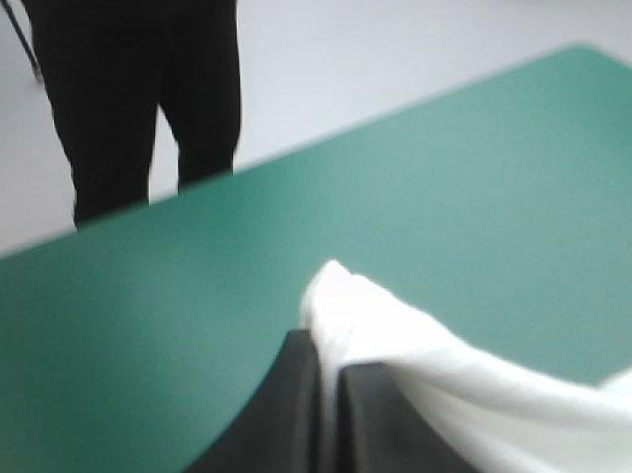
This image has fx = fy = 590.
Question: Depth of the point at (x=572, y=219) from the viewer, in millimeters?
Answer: 654 millimeters

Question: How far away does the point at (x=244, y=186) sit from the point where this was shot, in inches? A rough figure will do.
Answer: 29 inches

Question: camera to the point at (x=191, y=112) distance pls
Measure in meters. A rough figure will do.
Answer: 1.23 meters

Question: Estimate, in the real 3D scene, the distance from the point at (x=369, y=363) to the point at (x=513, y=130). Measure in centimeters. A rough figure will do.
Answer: 73 centimeters

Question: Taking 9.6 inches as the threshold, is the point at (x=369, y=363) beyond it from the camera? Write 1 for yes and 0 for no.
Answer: 0

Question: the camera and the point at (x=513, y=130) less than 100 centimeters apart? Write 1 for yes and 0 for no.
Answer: 1

